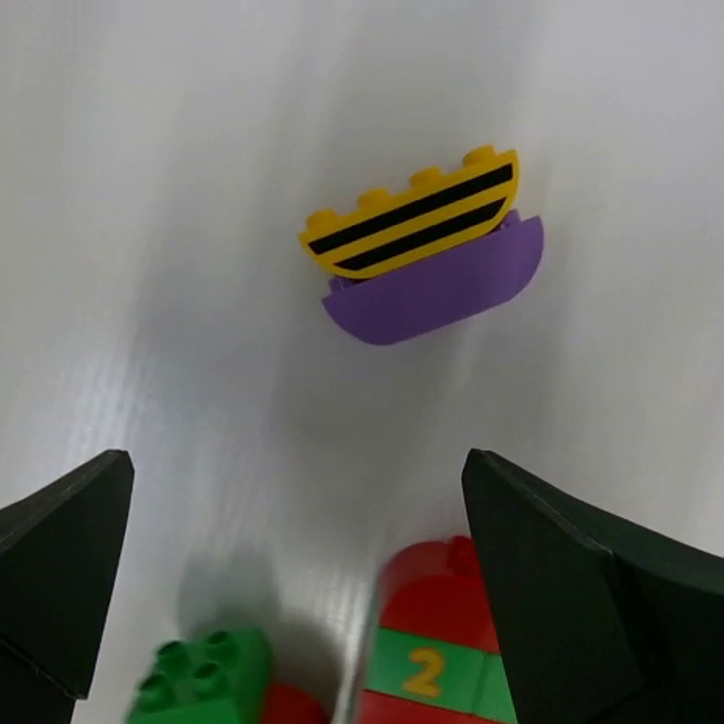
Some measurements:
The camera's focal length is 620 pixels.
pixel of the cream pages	not visible
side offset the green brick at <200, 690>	left 2.6 centimeters
